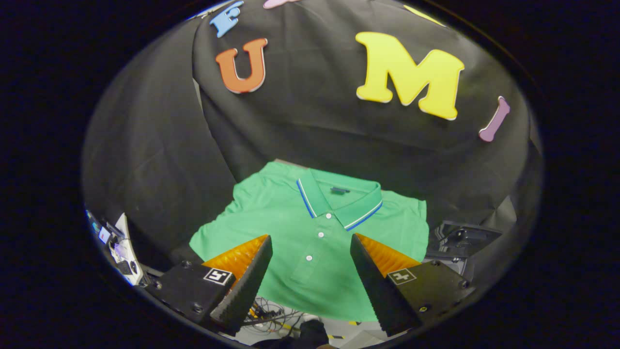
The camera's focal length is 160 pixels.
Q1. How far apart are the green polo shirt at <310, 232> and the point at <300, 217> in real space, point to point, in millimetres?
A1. Roughly 34 millimetres.

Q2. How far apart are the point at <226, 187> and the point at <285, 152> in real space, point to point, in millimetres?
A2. Roughly 593 millimetres.

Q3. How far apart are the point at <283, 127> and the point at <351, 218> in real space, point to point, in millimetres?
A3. Roughly 658 millimetres.

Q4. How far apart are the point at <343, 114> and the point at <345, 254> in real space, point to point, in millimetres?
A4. Roughly 587 millimetres.

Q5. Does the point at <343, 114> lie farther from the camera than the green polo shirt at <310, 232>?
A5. Yes.

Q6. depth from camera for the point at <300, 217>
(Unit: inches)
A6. It's roughly 9.8 inches from the lens.

